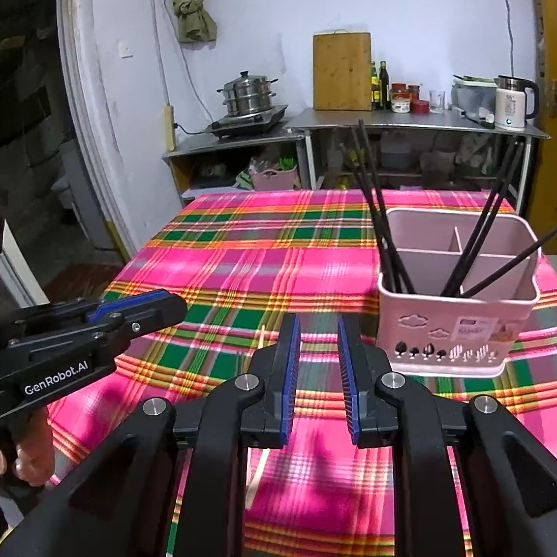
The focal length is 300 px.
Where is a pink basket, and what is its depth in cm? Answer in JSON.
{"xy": [269, 180], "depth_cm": 137.9}
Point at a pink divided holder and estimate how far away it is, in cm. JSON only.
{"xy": [461, 338], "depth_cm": 24.8}
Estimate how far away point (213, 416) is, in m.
0.063
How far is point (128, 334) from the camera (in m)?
0.130
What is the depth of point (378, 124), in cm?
116.3
